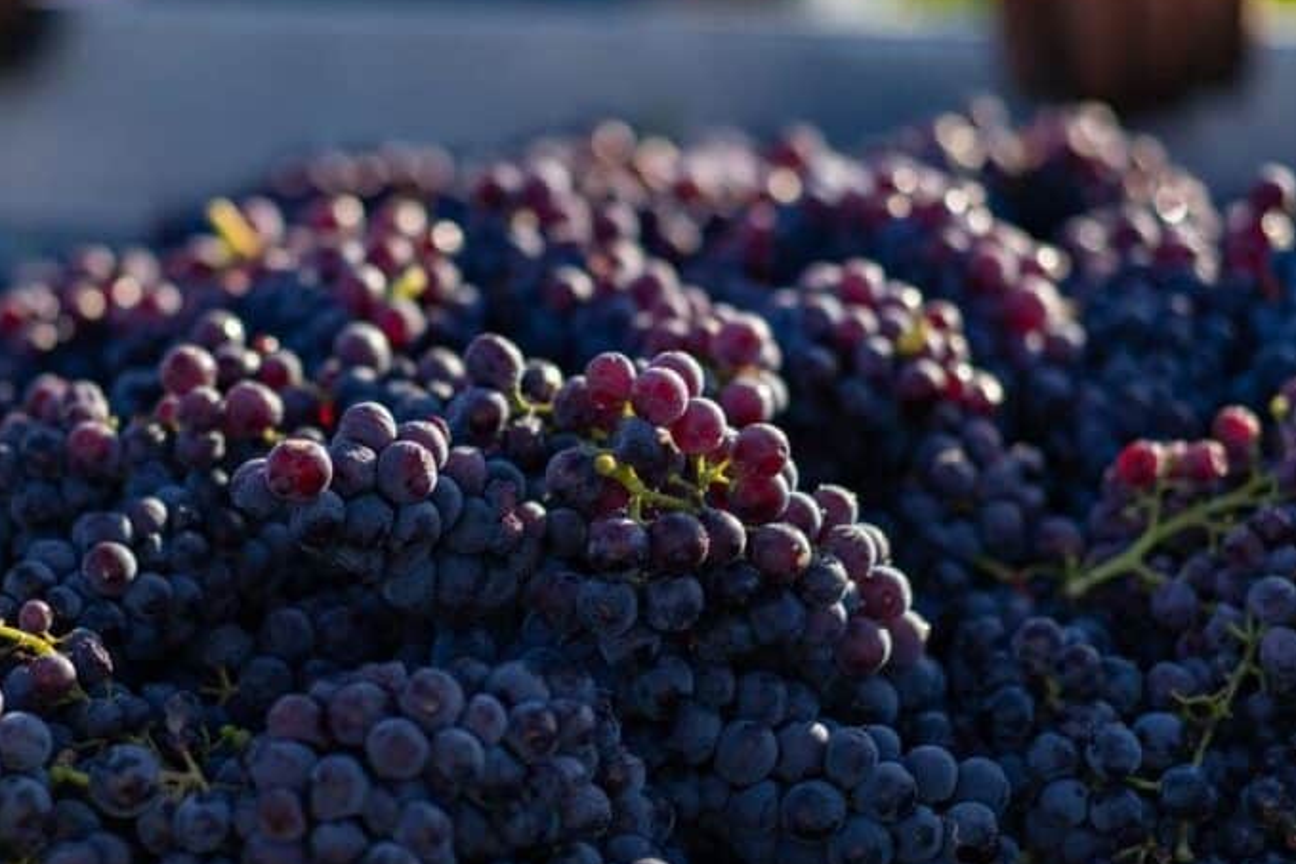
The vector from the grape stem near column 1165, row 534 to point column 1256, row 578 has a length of 27 mm.
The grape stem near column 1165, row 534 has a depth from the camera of 828 mm.
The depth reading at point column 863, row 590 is 783 mm.
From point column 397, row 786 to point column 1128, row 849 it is 177 mm.
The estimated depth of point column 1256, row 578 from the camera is 811 mm.
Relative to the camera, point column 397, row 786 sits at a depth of 731 mm.
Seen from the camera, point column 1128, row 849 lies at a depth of 782 mm.
